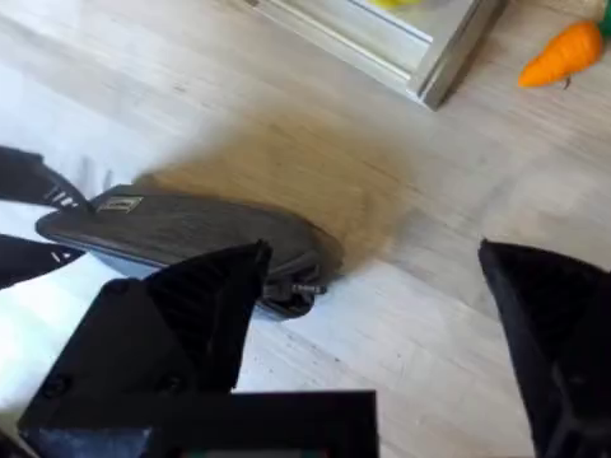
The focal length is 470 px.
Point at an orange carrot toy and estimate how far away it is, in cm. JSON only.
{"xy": [573, 51], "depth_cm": 29.9}
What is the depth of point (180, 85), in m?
0.429
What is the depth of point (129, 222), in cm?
36.1
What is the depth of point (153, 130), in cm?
44.0
